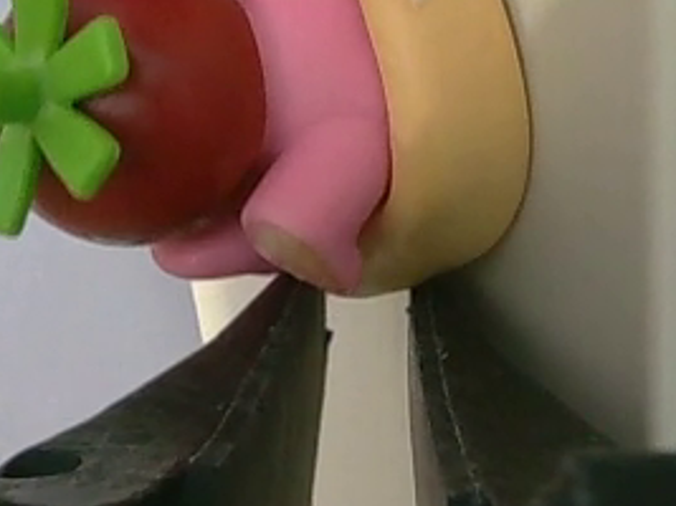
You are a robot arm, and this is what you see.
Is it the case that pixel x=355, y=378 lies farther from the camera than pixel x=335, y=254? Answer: yes
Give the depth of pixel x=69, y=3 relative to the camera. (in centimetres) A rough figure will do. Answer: Depth: 10 centimetres.
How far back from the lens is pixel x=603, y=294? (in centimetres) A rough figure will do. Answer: Its depth is about 11 centimetres.
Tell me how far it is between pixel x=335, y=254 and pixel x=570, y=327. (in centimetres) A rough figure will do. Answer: approx 3 centimetres
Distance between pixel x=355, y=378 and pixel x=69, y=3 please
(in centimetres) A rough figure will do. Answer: I'd say 12 centimetres.
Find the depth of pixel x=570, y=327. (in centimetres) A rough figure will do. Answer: The depth is 11 centimetres.
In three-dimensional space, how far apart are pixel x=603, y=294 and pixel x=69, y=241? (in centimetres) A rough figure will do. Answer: My estimate is 49 centimetres.
